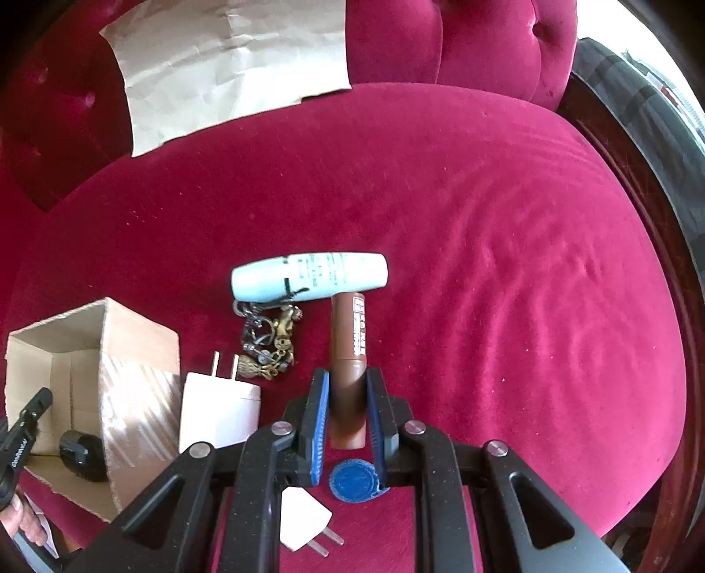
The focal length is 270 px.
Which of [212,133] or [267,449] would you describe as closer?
[267,449]

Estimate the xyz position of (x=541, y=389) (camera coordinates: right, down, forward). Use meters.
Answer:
(0.131, 0.058, 0.142)

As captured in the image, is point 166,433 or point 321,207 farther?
point 321,207

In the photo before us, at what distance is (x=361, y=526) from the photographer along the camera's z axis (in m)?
0.121

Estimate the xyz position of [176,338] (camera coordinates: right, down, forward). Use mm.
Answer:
(-120, 25, 161)

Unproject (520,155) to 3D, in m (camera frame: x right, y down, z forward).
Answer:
(0.183, -0.158, 0.212)

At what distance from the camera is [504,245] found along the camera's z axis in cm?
17.4

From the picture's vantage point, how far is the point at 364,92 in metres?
0.232

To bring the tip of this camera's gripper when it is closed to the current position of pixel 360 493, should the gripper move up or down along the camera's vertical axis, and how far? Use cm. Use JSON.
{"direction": "down", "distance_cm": 7.1}

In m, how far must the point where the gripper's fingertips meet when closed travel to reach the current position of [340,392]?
0.019

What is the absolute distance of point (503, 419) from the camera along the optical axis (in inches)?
5.41

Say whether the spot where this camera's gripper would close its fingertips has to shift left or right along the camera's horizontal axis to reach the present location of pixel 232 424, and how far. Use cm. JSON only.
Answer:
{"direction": "left", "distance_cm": 6.6}

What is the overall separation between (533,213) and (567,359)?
0.415 feet

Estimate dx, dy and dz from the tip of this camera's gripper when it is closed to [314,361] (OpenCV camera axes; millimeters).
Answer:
(-21, -3, 25)

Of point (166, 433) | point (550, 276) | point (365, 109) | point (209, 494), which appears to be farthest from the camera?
point (365, 109)

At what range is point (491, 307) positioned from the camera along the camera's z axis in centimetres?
15.9

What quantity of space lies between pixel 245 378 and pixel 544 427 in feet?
0.661

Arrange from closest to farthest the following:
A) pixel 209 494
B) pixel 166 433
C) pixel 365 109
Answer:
pixel 209 494, pixel 166 433, pixel 365 109

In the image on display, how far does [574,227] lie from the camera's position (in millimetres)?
184

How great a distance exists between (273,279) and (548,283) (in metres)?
0.196

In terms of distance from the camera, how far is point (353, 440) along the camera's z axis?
0.107m

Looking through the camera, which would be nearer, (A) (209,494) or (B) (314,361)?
(A) (209,494)

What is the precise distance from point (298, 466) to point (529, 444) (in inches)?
6.16

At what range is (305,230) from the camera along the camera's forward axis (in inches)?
7.11

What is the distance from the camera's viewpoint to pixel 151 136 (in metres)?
0.224

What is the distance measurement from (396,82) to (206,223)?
0.941 feet

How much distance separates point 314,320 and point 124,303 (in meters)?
0.156
